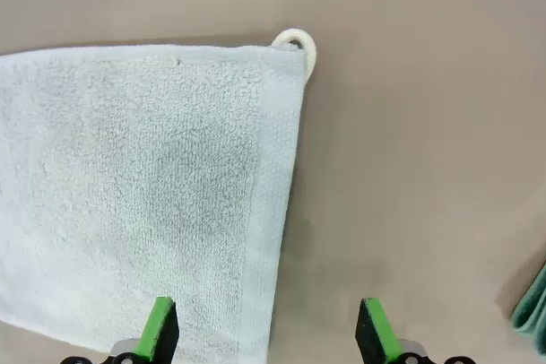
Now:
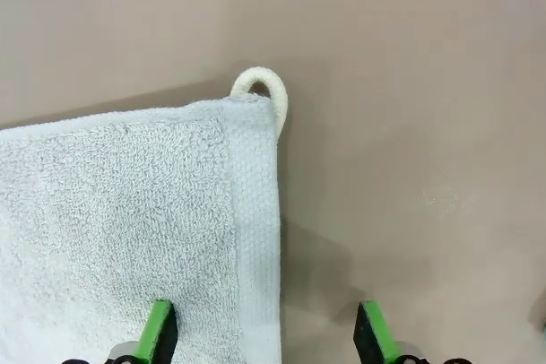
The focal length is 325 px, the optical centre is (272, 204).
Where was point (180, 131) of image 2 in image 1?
[226, 68]
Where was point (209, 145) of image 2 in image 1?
[248, 83]
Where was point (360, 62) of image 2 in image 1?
[376, 40]
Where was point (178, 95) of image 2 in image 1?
[228, 40]
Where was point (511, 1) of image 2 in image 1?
[505, 13]
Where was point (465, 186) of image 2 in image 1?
[449, 156]
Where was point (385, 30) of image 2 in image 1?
[398, 18]
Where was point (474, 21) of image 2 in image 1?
[471, 24]
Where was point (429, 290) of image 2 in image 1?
[411, 247]
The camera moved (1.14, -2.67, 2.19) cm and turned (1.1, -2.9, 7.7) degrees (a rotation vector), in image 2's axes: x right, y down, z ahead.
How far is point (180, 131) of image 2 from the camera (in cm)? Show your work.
Match in image 1: (226, 68)
Lens distortion: too large to triangulate
Estimated depth ≈ 10.6 cm
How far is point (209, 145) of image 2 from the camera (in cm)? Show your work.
Match in image 1: (248, 83)
Lens distortion: too large to triangulate
Estimated depth ≈ 10.7 cm
